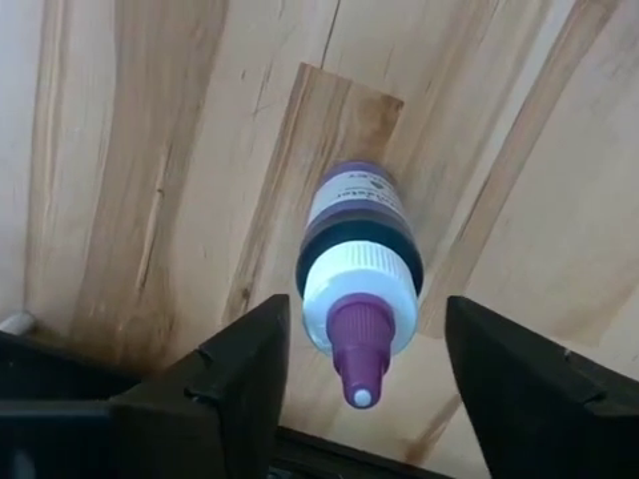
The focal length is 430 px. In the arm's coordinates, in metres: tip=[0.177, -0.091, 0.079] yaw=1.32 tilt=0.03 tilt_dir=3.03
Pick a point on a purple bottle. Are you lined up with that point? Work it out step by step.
Purple bottle: pixel (357, 253)
Going straight down, the gripper lands at: (376, 319)
Gap right in the picture: about -0.005 m
Gap up in the picture: about 0.019 m
Picture right, in the arm's axes = (cos(yaw), sin(yaw)) = (cos(1.32), sin(1.32)) = (0.248, 0.969)
Picture up, in the arm's axes = (-sin(yaw), cos(yaw)) = (-0.969, 0.248)
Move = gap right * picture right + gap up * picture up = -0.005 * (0.248, 0.969) + 0.019 * (-0.969, 0.248) = (-0.020, 0.000) m
Target = tip + move = (0.177, -0.091) + (-0.020, 0.000) = (0.157, -0.091) m
Length of the move = sqrt((-0.020)^2 + 0.000^2) = 0.02000 m
Lined up (within 0.02 m)? 0.02000 >= 0.02, so no
